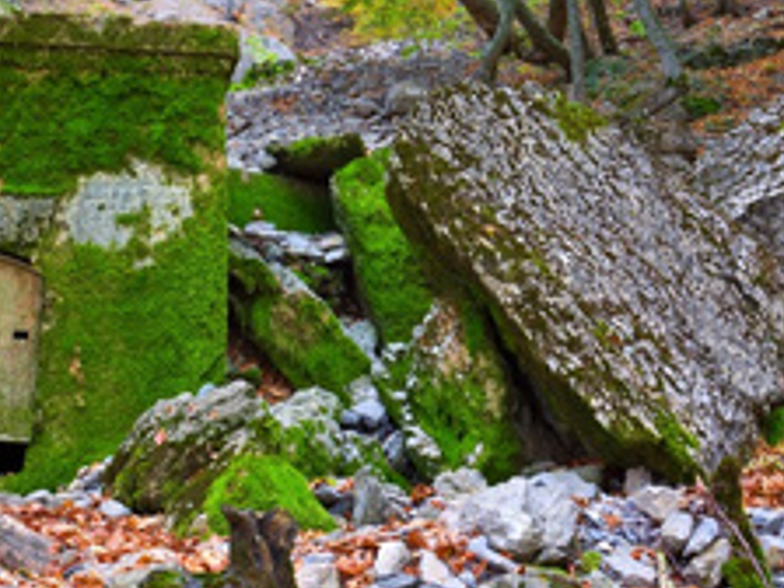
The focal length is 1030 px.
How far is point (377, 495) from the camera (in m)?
4.168
